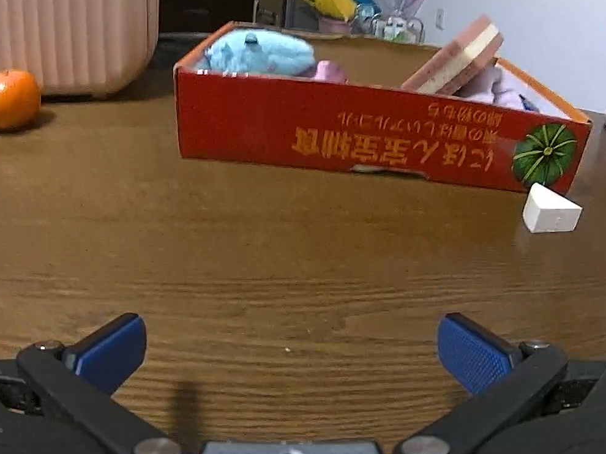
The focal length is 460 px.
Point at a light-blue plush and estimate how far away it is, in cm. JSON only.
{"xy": [259, 48], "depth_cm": 34.7}
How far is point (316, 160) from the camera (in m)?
0.341
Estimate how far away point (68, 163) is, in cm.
32.8
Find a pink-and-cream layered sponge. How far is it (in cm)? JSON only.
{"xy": [458, 53], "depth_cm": 32.4}
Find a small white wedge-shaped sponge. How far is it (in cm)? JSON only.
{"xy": [549, 212], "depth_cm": 28.8}
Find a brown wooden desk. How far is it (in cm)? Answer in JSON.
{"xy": [234, 237], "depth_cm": 26.5}
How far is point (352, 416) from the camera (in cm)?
16.7
